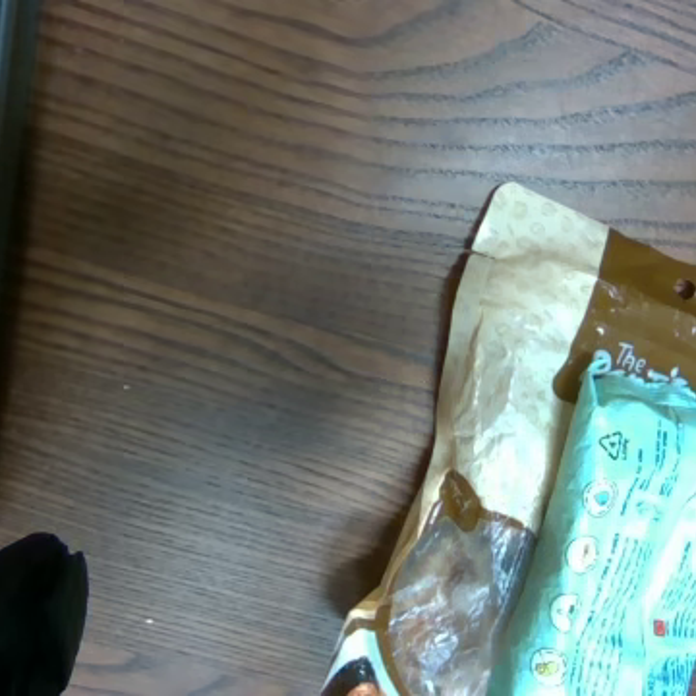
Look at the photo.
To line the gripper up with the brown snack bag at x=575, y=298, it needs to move 6.9 cm right.
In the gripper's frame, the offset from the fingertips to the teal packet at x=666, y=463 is 9.7 cm right, 5.2 cm down and 9.8 cm forward.
